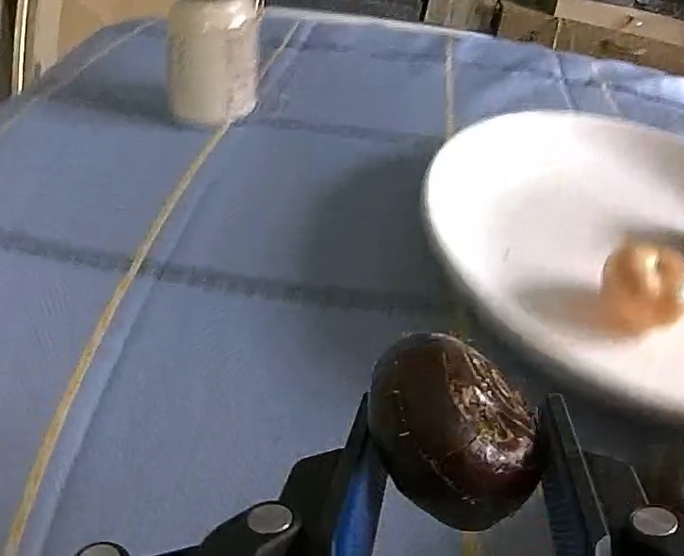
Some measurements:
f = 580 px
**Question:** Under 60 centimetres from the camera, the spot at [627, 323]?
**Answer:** yes

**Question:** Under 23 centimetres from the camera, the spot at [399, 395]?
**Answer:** yes

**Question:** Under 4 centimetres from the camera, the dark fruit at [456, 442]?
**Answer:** no

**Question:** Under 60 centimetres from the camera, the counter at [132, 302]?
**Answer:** yes

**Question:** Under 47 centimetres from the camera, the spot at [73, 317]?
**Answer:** yes

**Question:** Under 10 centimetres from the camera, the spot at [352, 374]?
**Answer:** no

